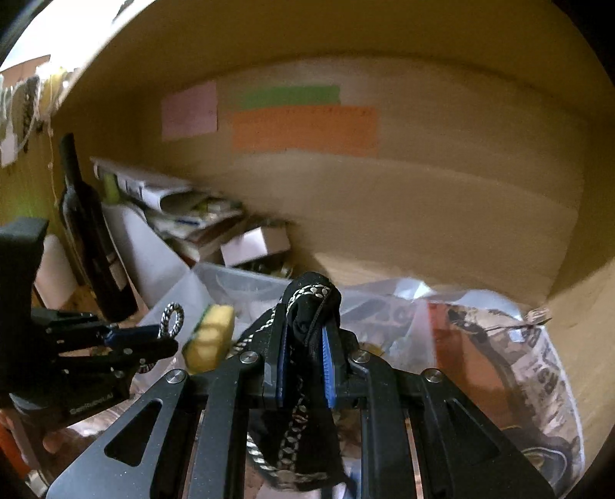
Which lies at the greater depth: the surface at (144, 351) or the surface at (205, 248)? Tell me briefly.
Looks like the surface at (205, 248).

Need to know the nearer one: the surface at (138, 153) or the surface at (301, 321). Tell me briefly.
The surface at (301, 321) is closer.

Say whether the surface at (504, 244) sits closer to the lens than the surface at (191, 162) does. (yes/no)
Yes

